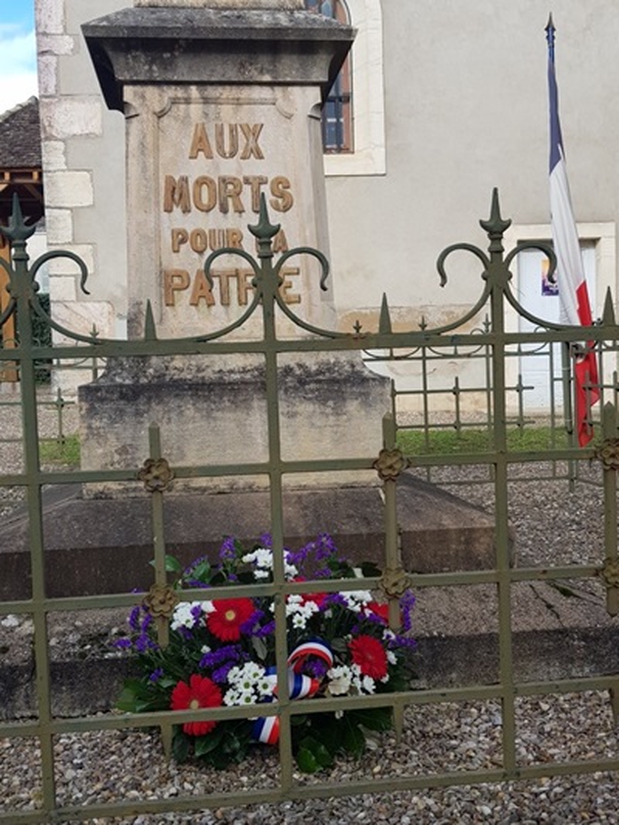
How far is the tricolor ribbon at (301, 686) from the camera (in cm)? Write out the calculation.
Edge pixels: (326, 646), (254, 739)
Actual size ≈ 31.0 cm
Size in the image = √((326 − 254)² + (739 − 646)²) = 118 px
Focal length ≈ 910 px
Depth = focal length × actual size ÷ size in the image = 910 × 31.0 ÷ 118 = 239.1 cm
